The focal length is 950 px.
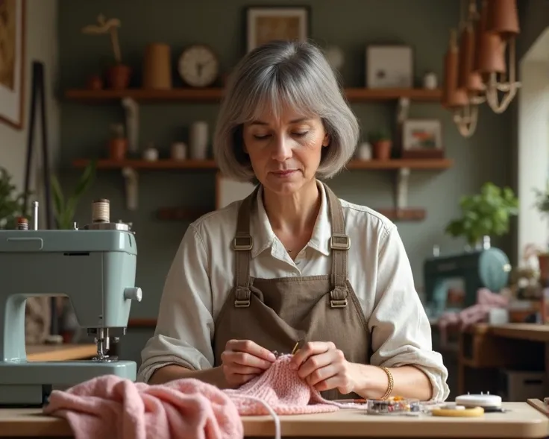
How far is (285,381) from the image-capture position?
1560 mm

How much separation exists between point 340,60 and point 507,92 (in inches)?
38.4

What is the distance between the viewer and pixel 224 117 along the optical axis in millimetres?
2004

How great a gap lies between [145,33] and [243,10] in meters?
0.61

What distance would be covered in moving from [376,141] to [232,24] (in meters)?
1.12

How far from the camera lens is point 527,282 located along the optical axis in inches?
179

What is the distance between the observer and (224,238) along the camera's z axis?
2.00 meters

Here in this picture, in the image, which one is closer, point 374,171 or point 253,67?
point 253,67

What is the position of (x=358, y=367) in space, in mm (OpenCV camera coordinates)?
(150, 265, 1695)

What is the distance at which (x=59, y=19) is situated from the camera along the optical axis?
5684mm

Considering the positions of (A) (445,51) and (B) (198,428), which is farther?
(A) (445,51)

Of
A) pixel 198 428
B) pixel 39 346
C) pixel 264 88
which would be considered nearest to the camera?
pixel 198 428

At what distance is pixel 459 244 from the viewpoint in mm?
5574

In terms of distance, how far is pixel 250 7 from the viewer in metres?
5.61

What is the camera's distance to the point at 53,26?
5.61 meters

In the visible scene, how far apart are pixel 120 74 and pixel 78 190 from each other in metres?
0.85

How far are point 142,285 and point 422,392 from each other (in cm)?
387

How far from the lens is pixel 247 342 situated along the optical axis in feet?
5.25

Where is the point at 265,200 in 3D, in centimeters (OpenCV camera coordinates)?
(-2, -4, 207)

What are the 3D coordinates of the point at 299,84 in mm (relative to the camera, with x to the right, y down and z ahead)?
(50, -272, 1910)

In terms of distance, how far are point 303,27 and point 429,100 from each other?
854 millimetres

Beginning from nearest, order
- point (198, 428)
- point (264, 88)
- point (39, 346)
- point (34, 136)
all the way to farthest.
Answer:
point (198, 428)
point (264, 88)
point (39, 346)
point (34, 136)

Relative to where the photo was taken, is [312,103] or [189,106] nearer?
[312,103]
